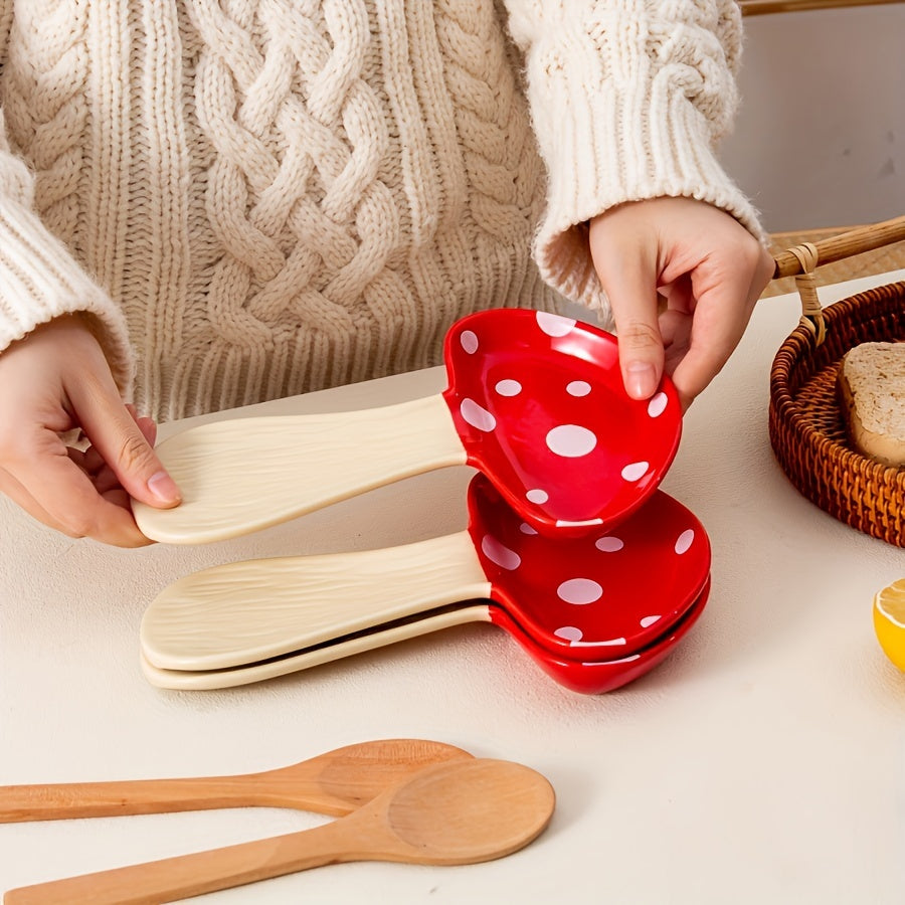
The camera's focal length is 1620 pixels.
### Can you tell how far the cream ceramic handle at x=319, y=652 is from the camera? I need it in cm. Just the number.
66.9

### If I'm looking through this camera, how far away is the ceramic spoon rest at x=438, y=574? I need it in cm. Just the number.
68.2

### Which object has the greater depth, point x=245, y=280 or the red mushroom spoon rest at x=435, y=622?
point x=245, y=280

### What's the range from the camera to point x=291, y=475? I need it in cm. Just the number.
69.2

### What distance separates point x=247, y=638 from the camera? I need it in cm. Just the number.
66.5

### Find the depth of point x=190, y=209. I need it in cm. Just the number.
86.4

